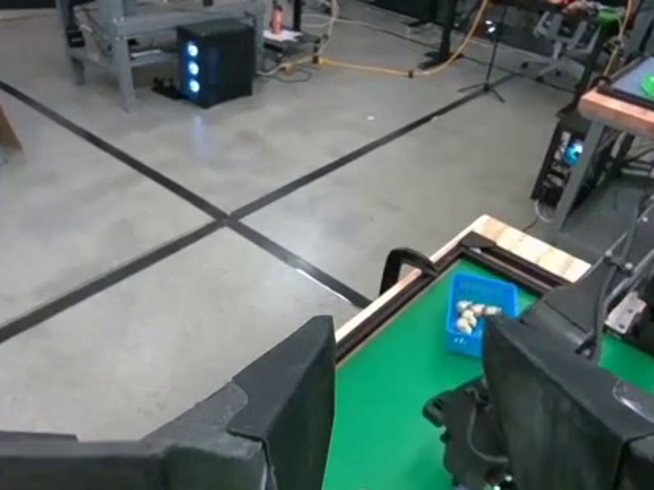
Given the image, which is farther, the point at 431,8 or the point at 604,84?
the point at 431,8

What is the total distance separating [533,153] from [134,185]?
2.538m

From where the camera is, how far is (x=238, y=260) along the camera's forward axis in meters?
2.261

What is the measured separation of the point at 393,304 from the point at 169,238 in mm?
1687

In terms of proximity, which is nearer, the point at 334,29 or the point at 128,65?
the point at 128,65

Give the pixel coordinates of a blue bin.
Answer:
(479, 314)

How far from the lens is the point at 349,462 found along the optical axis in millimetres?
646

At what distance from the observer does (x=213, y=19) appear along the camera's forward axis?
3540 millimetres

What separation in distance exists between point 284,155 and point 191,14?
1213 millimetres

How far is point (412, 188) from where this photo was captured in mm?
2903

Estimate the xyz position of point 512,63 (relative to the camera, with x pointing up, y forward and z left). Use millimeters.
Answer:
(1783, 4902, -1831)

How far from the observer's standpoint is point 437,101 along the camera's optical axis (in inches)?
161.05

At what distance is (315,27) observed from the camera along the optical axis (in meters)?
5.235

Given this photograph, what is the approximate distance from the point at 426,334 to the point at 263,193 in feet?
6.584

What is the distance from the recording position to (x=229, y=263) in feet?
7.330

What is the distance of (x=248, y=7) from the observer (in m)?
3.666

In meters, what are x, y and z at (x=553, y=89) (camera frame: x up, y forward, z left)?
(1.460, 4.628, -2.123)

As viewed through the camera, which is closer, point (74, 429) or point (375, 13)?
point (74, 429)
